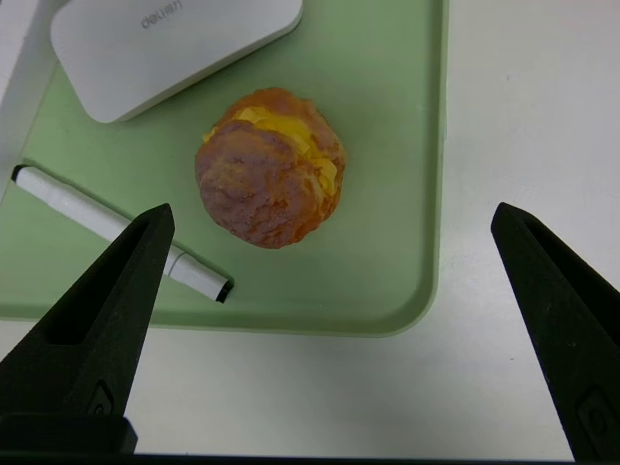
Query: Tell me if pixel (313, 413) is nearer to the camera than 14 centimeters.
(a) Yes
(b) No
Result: b
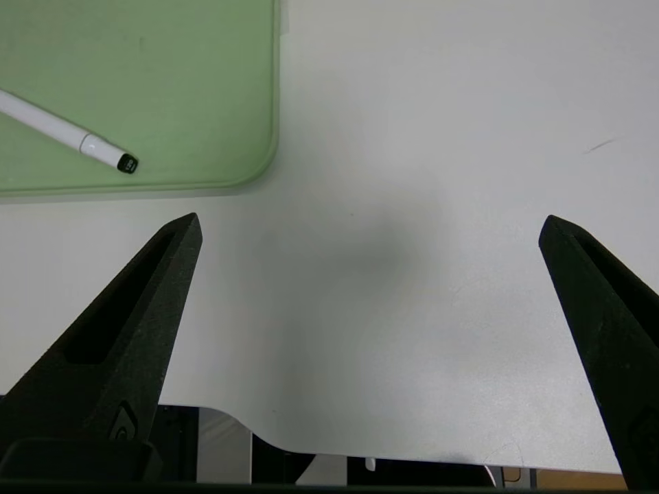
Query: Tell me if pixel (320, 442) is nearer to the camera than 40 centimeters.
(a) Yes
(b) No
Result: a
